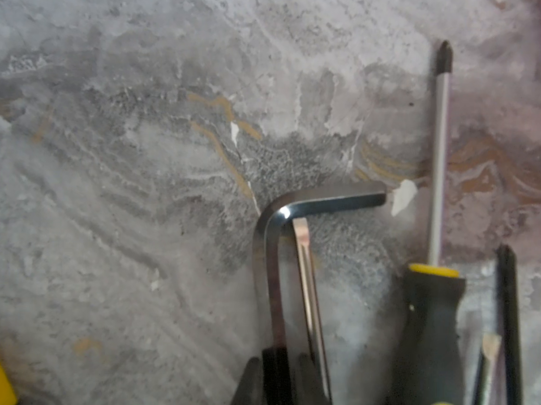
Give me the range from the camera to pixel [386, 360]. [inches] Number only.
4.0
Tell me the distance from the viewpoint to pixel [229, 277]. [inches] Number only.
4.0
What depth does the camera see pixel [9, 302] at? [inches] Number only.
3.9
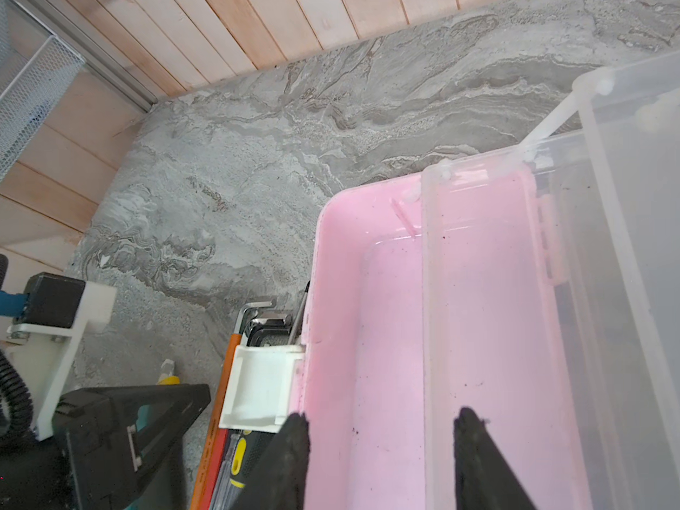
Give me the range from the camera to pixel [289, 432]. [inches] Number only.
3.5
Tell me the distance from the viewpoint to pixel [550, 97]. [inches] Number only.
11.8
What depth does the camera see pixel [397, 27] at? [inches] Number only.
18.3
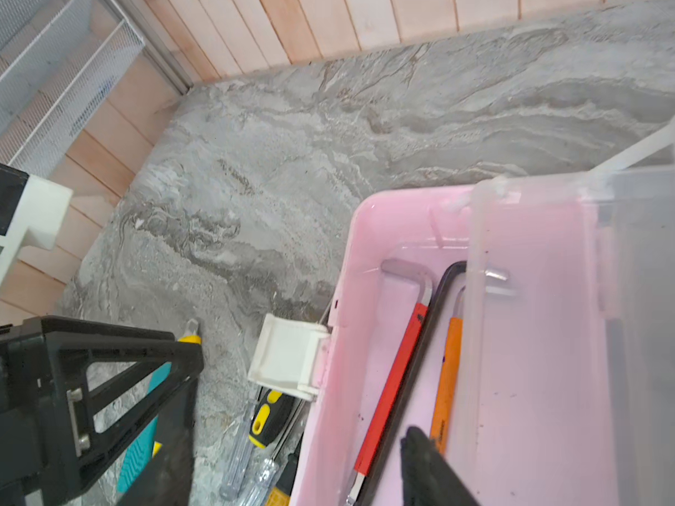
Give me the range from the camera to pixel [72, 151]. [inches] Number only.
24.3
Tell me the distance from the viewpoint to pixel [523, 131]. [inches] Number only.
14.6
What depth does the camera see pixel [579, 201] at? [inches] Number only.
9.3
